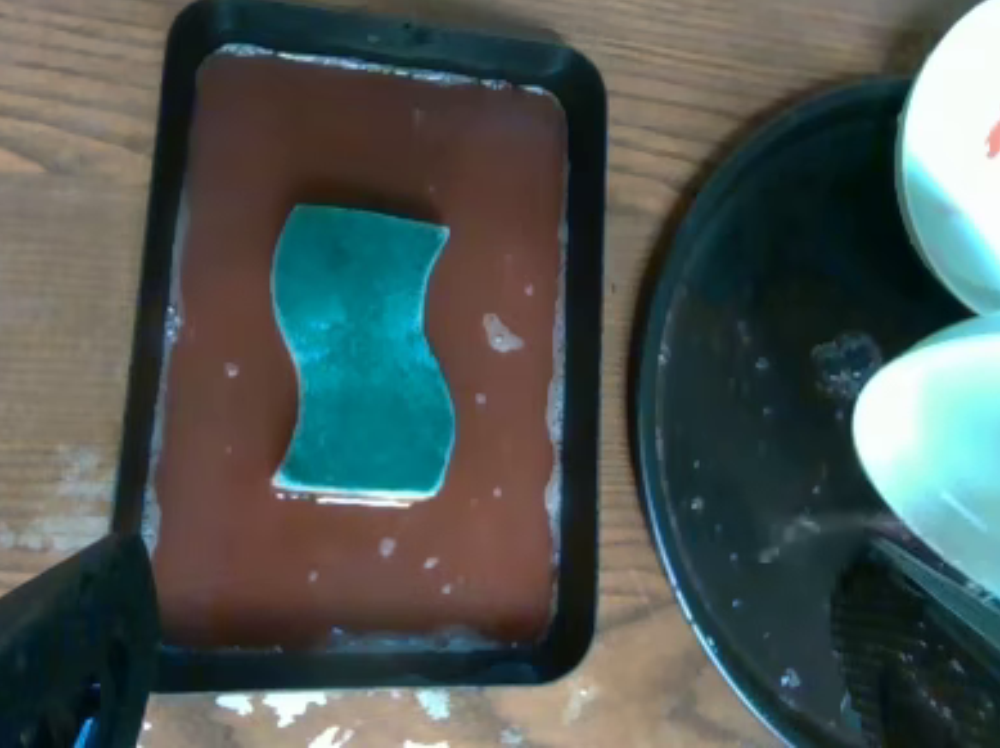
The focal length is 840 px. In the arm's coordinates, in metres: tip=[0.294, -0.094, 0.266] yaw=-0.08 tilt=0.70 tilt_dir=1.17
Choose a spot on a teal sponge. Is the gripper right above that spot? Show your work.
Teal sponge: at (374, 438)
Where the gripper would land: (332, 490)
Offset right in the picture ≈ 0.015 m
Offset up in the picture ≈ 0.021 m
Picture right, in the arm's axes = (cos(yaw), sin(yaw)) = (cos(-0.08), sin(-0.08)) = (0.997, -0.080)
Picture up, in the arm's axes = (-sin(yaw), cos(yaw)) = (0.080, 0.997)
Move = offset right × picture right + offset up × picture up = 0.015 × (0.997, -0.080) + 0.021 × (0.080, 0.997) = (0.017, 0.020) m
New position = tip + move = (0.294, -0.094) + (0.017, 0.020) = (0.311, -0.074) m
Distance to move = √(0.017² + 0.020²) = 0.026 m
Lined up (within 0.02 m)? 0.026 ≥ 0.02, so no
